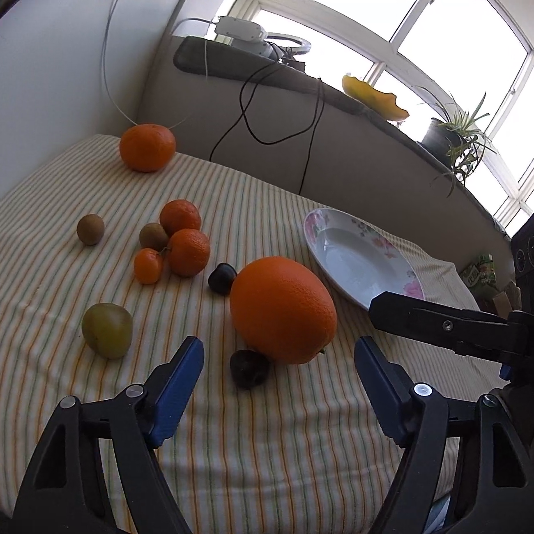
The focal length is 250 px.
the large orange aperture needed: 61 mm.
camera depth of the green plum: 111 mm.
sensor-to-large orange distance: 137 mm.
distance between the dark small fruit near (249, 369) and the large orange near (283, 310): 41 mm.
